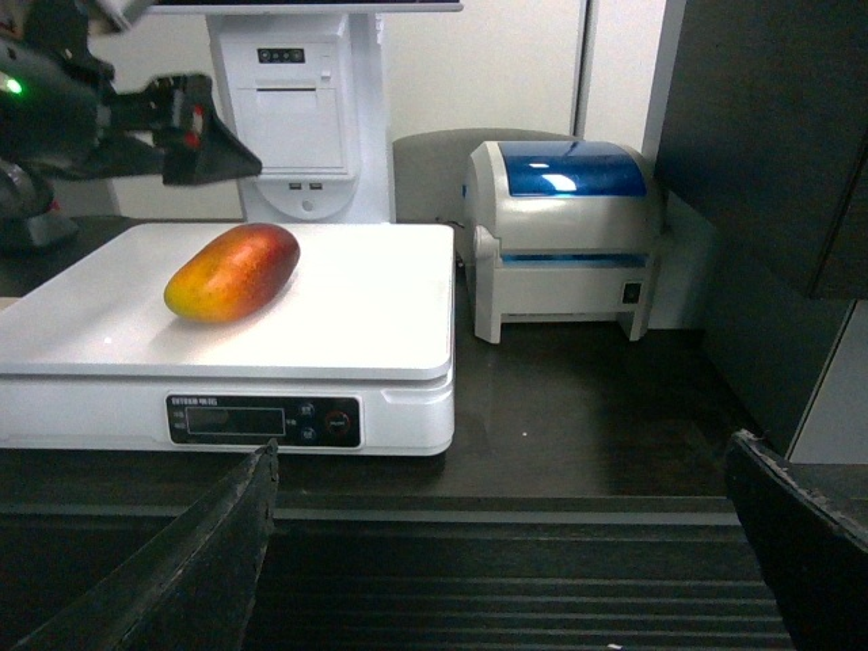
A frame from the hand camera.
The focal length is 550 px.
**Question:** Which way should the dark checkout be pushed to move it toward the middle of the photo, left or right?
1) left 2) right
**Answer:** 1

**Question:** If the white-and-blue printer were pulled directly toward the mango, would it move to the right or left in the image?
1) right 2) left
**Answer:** 2

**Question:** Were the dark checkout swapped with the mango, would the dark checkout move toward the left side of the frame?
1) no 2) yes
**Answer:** 2

